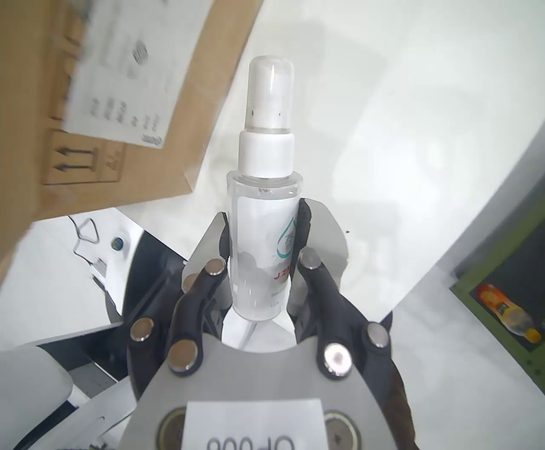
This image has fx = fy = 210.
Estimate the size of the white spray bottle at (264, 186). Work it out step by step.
Physical size: about 14.2 cm
Edges: (264, 56), (264, 320)
Size in the image = 320 - 56 = 264 px
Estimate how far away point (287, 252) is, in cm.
11.6
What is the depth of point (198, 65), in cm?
16.1
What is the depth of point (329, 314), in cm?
6.8
